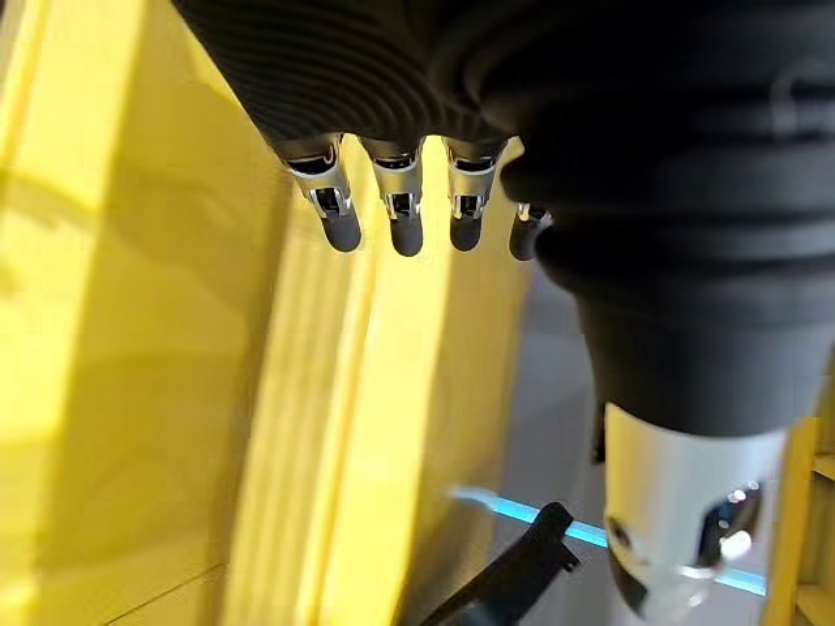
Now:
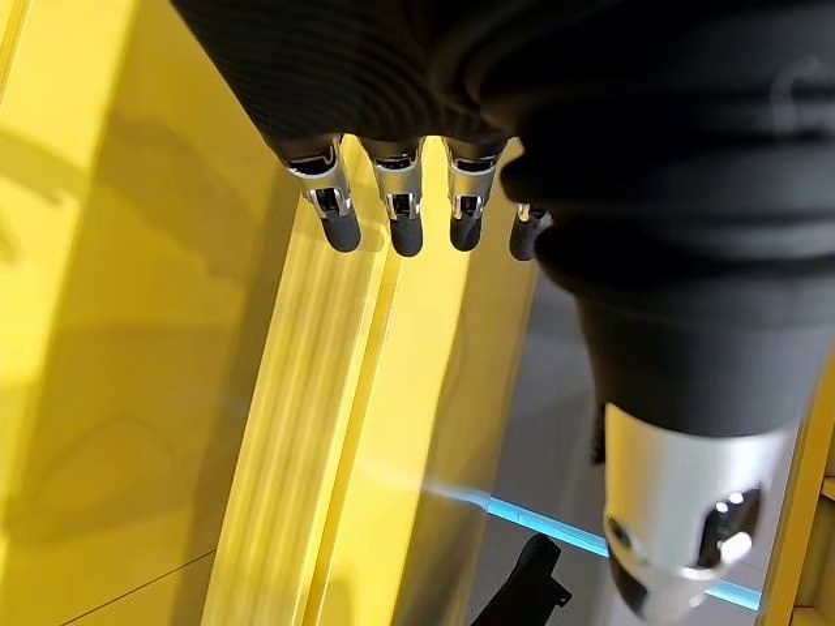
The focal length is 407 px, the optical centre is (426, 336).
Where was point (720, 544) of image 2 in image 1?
on the gripper
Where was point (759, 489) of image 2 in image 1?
on the gripper
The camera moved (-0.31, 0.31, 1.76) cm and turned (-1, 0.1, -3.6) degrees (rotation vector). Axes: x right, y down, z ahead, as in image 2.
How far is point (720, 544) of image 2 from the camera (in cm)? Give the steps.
Match in image 1: it moves with the camera, so can't triangulate
Depth by eye ≈ 6.5 cm
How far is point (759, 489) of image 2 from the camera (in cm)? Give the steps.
Match in image 1: it moves with the camera, so can't triangulate
Depth by eye ≈ 6.2 cm
